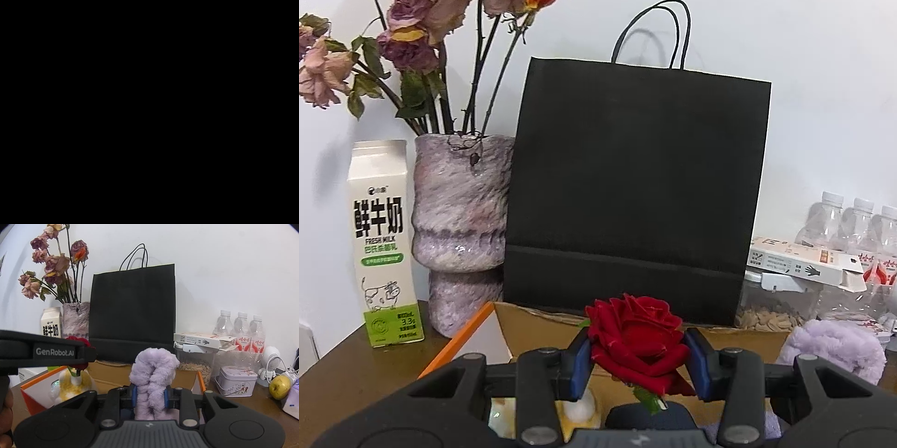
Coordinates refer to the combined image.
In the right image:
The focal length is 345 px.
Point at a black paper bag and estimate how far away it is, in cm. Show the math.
Pixel: (639, 188)
Endpoints: (510, 180), (757, 204)
Span in the image = sqrt((757 - 510)^2 + (204 - 180)^2) = 248 px
Actual span: about 24.6 cm
Distance = focal length * actual span / span in the image = 345 * 24.6 / 248 = 34.2 cm
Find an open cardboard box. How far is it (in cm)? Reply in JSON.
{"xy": [533, 326], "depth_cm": 33.2}
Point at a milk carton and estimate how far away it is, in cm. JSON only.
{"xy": [385, 243], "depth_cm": 29.1}
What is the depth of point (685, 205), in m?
0.330
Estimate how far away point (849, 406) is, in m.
0.061
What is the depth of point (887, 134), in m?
0.423
